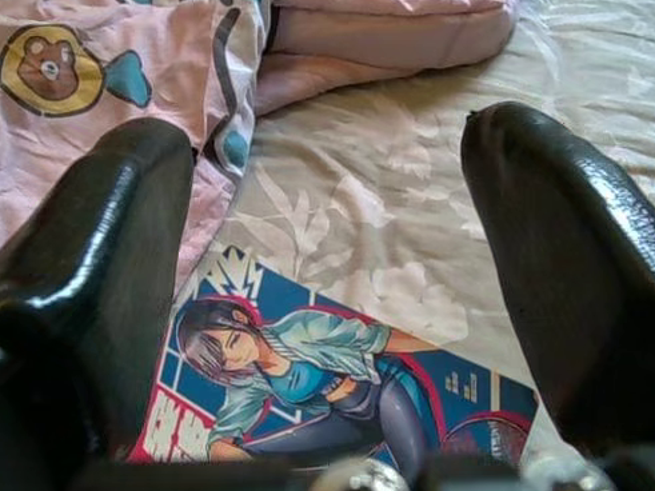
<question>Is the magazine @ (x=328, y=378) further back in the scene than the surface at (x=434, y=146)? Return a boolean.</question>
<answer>false</answer>
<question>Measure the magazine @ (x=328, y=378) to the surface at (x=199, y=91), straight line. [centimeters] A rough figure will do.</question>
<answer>23</answer>
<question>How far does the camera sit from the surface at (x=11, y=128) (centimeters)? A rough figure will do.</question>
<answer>36</answer>
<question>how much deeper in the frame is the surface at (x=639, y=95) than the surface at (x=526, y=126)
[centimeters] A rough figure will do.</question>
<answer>44</answer>
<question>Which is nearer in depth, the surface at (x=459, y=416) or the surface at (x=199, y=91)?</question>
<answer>surface at (x=459, y=416)</answer>
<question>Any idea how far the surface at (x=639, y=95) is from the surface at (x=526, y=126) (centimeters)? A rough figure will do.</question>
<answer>54</answer>
